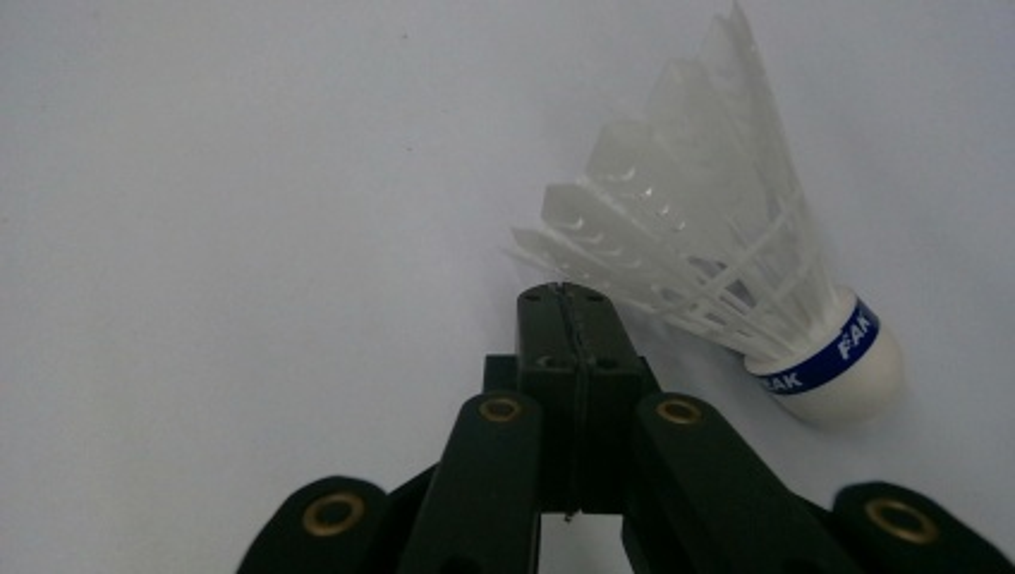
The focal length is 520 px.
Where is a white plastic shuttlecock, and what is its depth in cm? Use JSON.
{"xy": [678, 230], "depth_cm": 9.8}
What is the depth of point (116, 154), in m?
0.154
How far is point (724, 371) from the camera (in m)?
0.114
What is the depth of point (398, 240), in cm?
13.8
